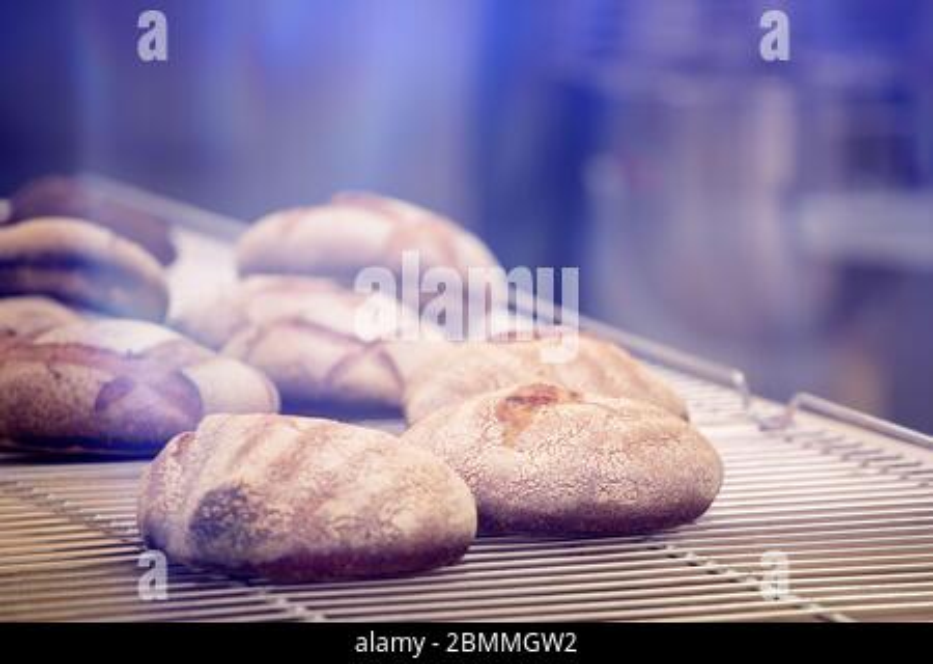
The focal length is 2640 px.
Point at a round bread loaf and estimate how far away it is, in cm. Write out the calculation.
Position in the image: (301, 503)
Endpoints: (144, 490), (475, 511)
Size in the image = √((475 - 144)² + (511 - 490)²) = 332 px
Actual size ≈ 23.0 cm
Distance = focal length × actual size / size in the image = 2640 × 23.0 / 332 = 182.9 cm
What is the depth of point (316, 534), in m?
1.805
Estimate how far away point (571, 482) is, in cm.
191.3
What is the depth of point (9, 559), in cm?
184.0
